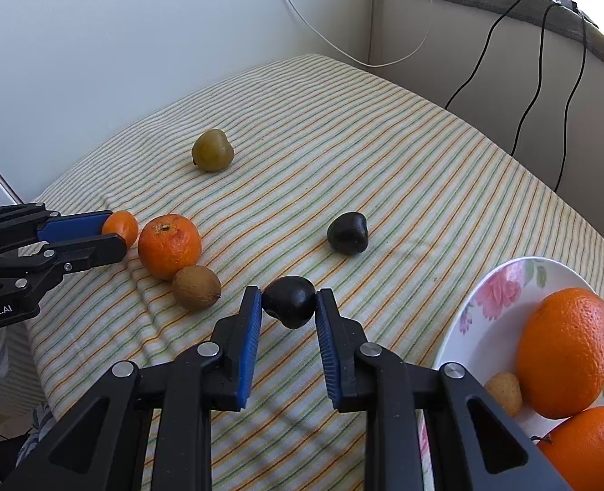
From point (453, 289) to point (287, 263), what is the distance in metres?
0.105

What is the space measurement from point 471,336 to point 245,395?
108mm

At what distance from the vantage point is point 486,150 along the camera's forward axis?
224mm

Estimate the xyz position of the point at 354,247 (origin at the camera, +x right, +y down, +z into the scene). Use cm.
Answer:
(3.1, 0.1, 16.3)

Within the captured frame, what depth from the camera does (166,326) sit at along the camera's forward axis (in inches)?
5.49

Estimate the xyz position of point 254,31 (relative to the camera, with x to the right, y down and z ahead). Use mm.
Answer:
(-58, -276, 281)

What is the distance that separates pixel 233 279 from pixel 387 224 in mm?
105

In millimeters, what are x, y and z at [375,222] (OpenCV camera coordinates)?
(49, -15, 182)

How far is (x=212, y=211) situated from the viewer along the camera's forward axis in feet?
0.608

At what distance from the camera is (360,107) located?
0.840 feet

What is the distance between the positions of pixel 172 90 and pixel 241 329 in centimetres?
30.8

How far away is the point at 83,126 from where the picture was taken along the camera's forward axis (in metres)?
0.217

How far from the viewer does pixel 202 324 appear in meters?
0.144

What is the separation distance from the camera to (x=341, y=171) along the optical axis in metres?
0.209

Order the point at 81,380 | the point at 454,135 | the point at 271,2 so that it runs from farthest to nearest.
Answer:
the point at 271,2 > the point at 454,135 > the point at 81,380

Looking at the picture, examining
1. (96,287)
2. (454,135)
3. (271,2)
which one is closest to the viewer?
(96,287)

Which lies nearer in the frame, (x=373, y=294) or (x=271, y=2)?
(x=373, y=294)

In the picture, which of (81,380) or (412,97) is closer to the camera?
(81,380)

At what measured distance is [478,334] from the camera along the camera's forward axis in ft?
0.384

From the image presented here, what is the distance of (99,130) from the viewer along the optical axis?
0.236 m

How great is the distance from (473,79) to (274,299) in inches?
16.57

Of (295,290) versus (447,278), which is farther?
(447,278)

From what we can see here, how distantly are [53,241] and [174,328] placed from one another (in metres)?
0.106
